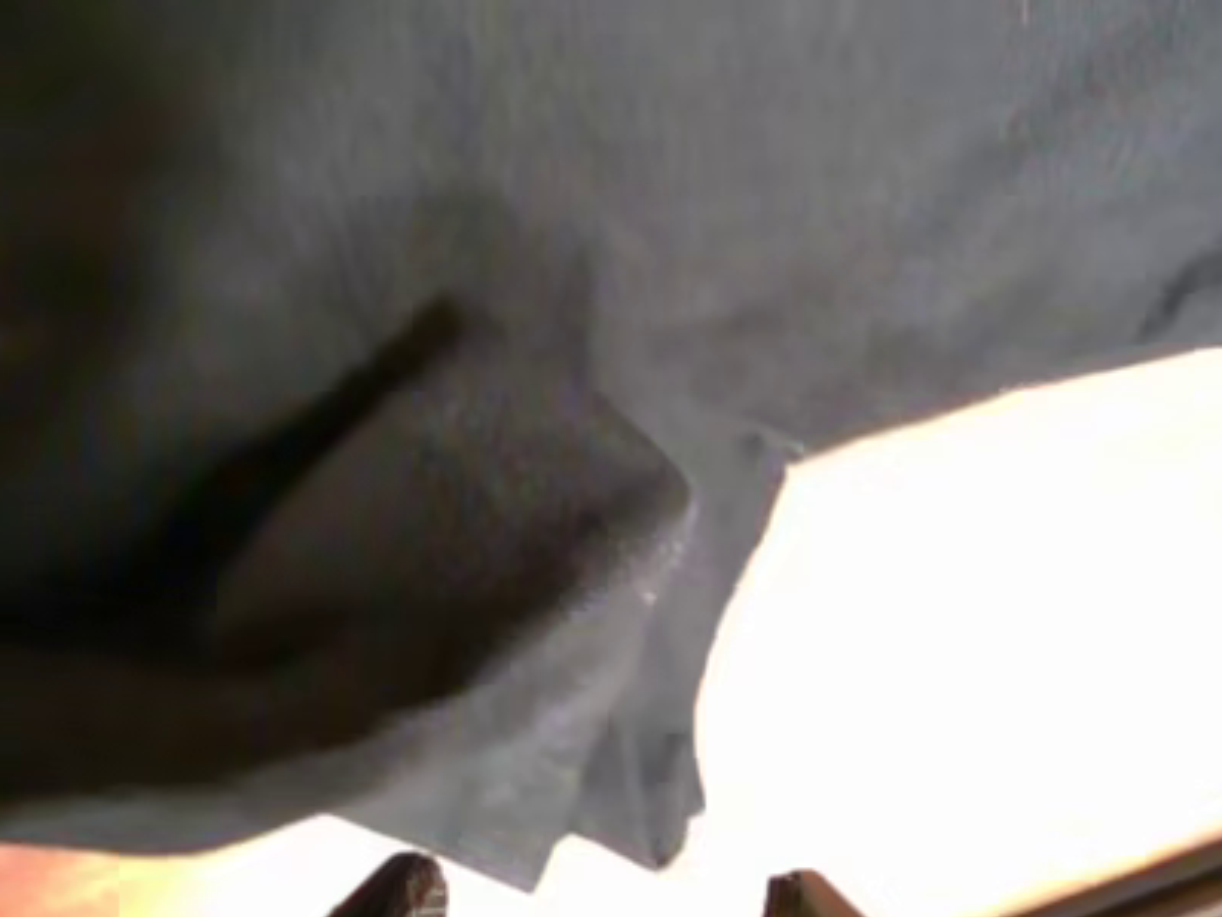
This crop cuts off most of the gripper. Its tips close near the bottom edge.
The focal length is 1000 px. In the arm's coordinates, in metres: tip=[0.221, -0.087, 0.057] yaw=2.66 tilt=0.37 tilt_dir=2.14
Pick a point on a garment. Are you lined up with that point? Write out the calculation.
Garment: pixel (252, 356)
Where the gripper would land: (502, 633)
Offset right in the image ≈ -0.023 m
Offset up in the image ≈ 0.030 m
Image right, in the arm's axes = (cos(yaw), sin(yaw)) = (cos(2.66), sin(2.66)) = (-0.886, 0.463)
Image up, in the arm's axes = (-sin(yaw), cos(yaw)) = (-0.463, -0.886)
Move = offset right × image right + offset up × image up = -0.023 × (-0.886, 0.463) + 0.030 × (-0.463, -0.886) = (0.006, -0.037) m
Target = tip + move = (0.221, -0.087) + (0.006, -0.037) = (0.227, -0.124) m
Length of the move = √(0.006² + (-0.037)²) = 0.037 m
Lined up (within 0.02 m)? 0.037 ≥ 0.02, so no
